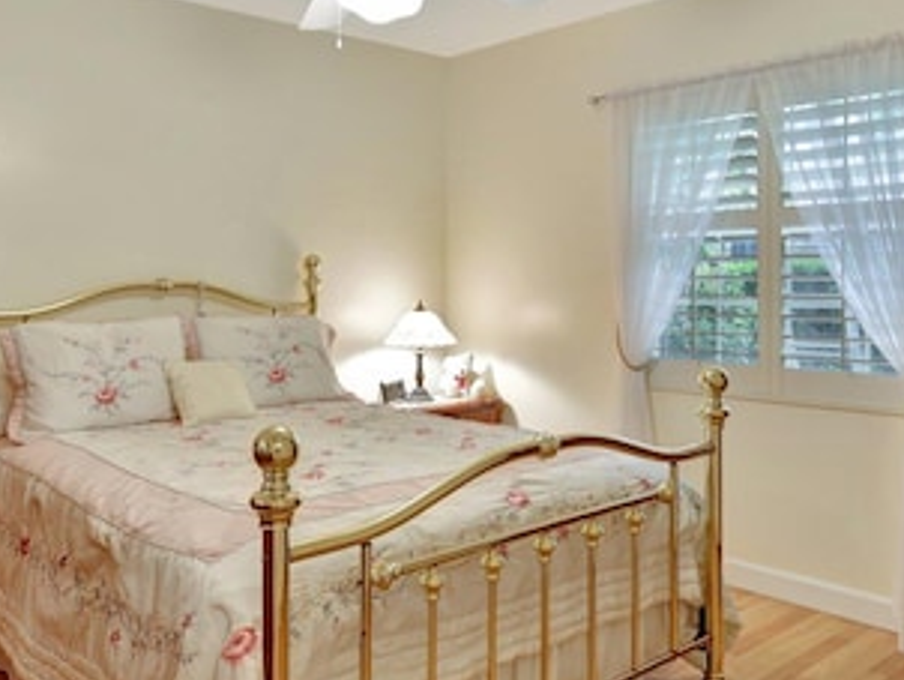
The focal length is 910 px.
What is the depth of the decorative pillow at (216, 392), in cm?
343.2
